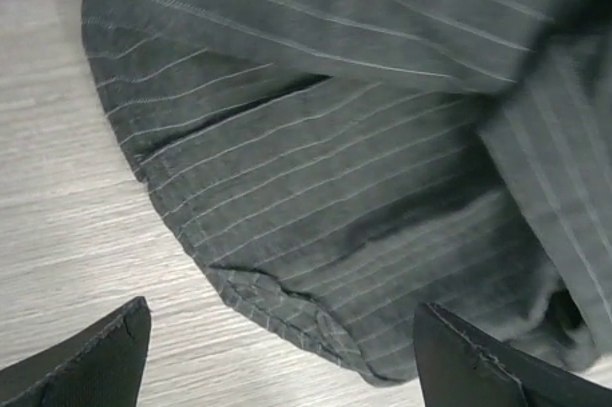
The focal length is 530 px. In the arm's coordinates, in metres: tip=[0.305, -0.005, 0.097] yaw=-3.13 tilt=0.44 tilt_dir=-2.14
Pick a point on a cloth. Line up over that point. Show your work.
Cloth: at (378, 119)
Going straight down, the gripper lands at: (239, 197)
Error right in the image: about 0.058 m
Error up in the image: about 0.029 m
Image right, in the arm's axes = (cos(yaw), sin(yaw)) = (cos(-3.13), sin(-3.13)) = (-1.000, -0.012)
Image up, in the arm's axes = (-sin(yaw), cos(yaw)) = (0.012, -1.000)
Move = error right * image right + error up * image up = 0.058 * (-1.000, -0.012) + 0.029 * (0.012, -1.000) = (-0.058, -0.030) m
New position = tip + move = (0.305, -0.005) + (-0.058, -0.030) = (0.247, -0.035) m
Length of the move = sqrt((-0.058)^2 + (-0.030)^2) = 0.065 m
Lined up before moving (within 0.02 m)? 0.065 >= 0.02, so no
